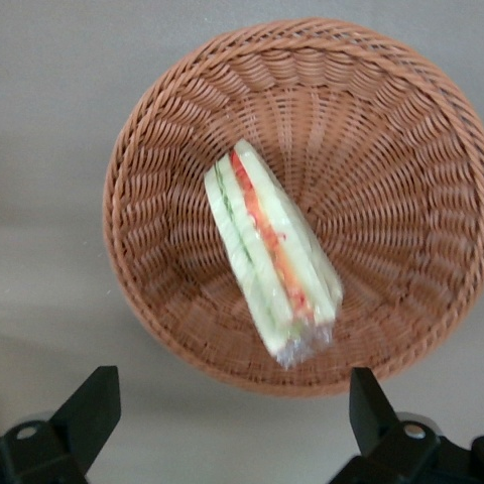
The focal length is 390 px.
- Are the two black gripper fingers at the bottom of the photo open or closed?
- Open
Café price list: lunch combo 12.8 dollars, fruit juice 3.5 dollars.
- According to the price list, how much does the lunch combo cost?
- 12.8 dollars
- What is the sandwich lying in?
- A woven basket
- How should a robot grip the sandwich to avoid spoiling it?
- Hold it gently by its sides so the soft bread and filling aren't squashed.
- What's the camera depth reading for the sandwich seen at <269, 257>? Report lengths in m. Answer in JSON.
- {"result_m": 0.252}
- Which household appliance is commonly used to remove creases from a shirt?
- An iron
